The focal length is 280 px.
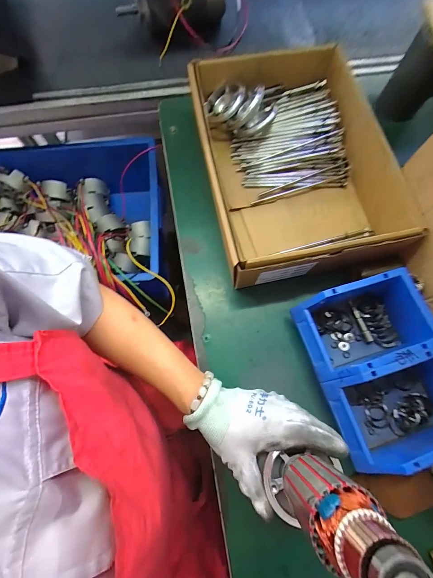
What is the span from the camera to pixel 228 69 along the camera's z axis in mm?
472

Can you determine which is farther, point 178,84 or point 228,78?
point 178,84

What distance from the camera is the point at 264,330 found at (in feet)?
1.419

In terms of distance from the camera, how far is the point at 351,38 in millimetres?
632

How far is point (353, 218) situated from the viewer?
0.463 m

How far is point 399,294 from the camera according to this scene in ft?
1.334

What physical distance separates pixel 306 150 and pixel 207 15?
1.445ft

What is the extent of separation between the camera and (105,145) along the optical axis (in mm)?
652

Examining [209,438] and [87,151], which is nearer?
[209,438]

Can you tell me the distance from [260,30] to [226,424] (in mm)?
881

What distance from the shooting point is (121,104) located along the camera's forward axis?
1.899 feet

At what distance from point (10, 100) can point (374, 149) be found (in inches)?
27.65

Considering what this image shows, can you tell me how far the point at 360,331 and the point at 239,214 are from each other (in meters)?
0.263

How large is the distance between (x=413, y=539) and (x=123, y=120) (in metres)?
0.865

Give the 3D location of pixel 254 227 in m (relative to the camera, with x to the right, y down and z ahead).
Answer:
(0.066, -0.106, 0.477)

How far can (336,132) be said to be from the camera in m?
0.486

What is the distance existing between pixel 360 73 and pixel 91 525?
0.874 metres

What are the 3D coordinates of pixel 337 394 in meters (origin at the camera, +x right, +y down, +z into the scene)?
(0.154, 0.133, 0.354)

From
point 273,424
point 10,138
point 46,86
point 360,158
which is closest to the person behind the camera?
point 273,424

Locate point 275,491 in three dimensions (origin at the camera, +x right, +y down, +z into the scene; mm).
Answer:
(60, 204, 284)

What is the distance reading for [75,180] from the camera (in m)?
0.735

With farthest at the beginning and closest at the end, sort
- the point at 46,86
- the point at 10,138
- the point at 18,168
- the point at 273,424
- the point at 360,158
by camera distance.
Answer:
the point at 18,168 → the point at 10,138 → the point at 46,86 → the point at 360,158 → the point at 273,424

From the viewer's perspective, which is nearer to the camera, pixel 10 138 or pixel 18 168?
pixel 10 138
